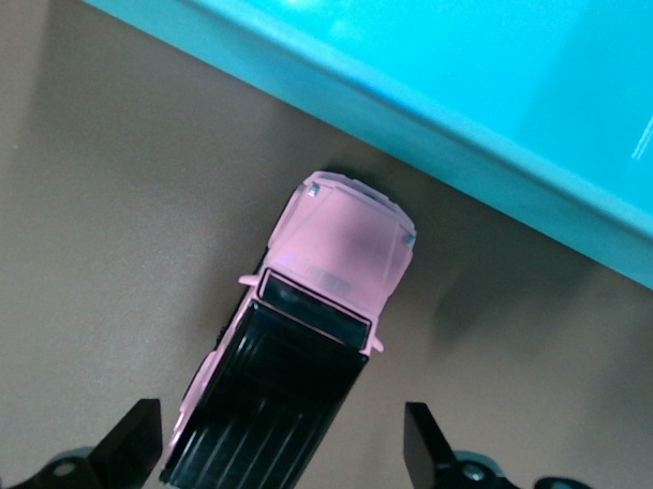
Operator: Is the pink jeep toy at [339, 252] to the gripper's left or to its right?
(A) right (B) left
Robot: A
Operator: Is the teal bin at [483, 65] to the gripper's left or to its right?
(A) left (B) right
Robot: B
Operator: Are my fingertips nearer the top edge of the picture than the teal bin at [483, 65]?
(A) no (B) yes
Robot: A
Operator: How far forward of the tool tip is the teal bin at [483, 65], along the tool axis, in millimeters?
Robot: 21 millimeters
